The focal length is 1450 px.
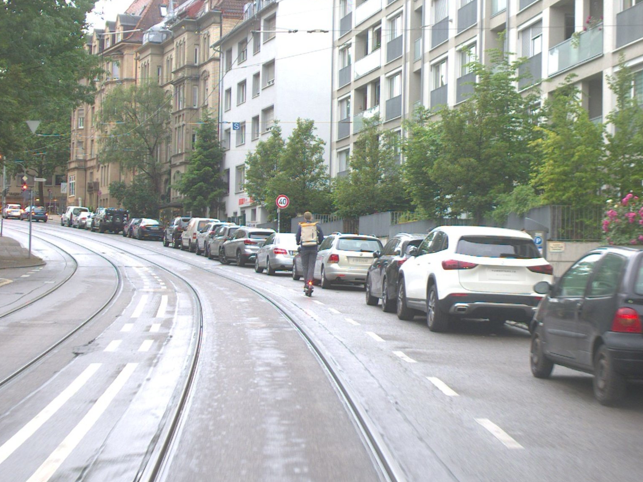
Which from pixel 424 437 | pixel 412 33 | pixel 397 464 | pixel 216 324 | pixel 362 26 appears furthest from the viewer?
pixel 362 26

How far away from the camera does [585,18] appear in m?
50.5

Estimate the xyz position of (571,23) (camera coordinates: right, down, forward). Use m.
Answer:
(8.18, -7.07, 47.36)

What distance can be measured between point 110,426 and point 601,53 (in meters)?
34.8

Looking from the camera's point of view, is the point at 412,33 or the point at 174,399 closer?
the point at 174,399

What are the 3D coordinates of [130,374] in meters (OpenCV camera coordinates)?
(-1.88, 1.31, 14.28)

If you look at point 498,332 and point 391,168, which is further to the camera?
point 391,168

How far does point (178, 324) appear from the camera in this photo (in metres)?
20.6

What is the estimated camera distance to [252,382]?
13625 millimetres

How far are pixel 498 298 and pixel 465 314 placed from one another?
27.2 inches

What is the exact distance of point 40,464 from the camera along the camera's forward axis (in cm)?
915

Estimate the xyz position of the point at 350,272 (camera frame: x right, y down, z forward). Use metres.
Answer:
(0.73, 0.81, 37.01)

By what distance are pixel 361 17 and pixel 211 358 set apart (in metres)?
63.2

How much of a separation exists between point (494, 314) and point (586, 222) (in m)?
15.9

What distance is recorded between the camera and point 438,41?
207ft

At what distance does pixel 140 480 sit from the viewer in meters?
8.67

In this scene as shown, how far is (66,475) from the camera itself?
28.8ft

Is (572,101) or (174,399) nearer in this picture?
(174,399)

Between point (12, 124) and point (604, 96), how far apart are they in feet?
77.8

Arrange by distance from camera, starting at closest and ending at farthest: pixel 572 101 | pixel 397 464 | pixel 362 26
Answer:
pixel 397 464
pixel 572 101
pixel 362 26

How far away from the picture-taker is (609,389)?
510 inches

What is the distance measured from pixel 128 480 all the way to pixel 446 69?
181 ft

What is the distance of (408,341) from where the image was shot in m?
18.9
